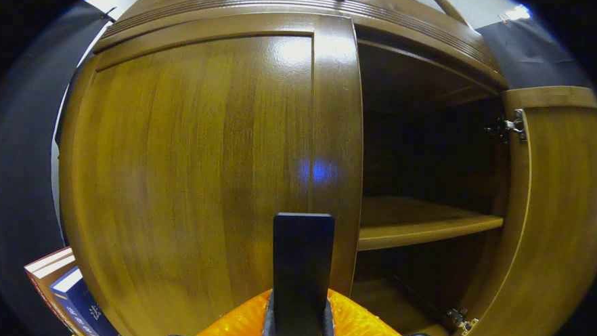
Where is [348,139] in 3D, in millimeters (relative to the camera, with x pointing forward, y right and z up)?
(141, 33, 22)

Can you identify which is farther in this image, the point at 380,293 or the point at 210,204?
the point at 380,293

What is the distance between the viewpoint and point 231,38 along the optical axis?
0.464 ft

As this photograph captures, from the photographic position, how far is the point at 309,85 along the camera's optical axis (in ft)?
0.472

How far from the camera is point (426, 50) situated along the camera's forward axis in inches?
6.86

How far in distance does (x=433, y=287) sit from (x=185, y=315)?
430mm

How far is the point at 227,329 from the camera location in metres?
0.075

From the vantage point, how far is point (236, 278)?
0.449ft

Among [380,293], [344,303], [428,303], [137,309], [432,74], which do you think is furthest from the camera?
[380,293]

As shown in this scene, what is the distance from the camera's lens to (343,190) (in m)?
0.138

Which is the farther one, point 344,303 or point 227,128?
point 227,128

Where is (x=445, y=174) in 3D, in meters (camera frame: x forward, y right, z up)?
(0.333, 0.270, -0.004)

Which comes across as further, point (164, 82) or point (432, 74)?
point (432, 74)

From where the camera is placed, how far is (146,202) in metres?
0.133

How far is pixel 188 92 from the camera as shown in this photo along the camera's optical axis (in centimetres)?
13.9

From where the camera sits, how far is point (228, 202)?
0.457 ft

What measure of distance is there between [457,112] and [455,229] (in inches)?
10.26

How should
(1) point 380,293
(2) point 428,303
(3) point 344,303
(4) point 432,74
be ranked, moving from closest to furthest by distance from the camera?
1. (3) point 344,303
2. (4) point 432,74
3. (2) point 428,303
4. (1) point 380,293

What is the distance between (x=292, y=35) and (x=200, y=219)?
174mm

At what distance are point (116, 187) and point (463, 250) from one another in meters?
0.466

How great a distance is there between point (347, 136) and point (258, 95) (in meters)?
0.069

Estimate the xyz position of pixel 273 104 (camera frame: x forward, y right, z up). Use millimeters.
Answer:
(143, -17, 50)

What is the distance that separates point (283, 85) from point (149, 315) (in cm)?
26.3
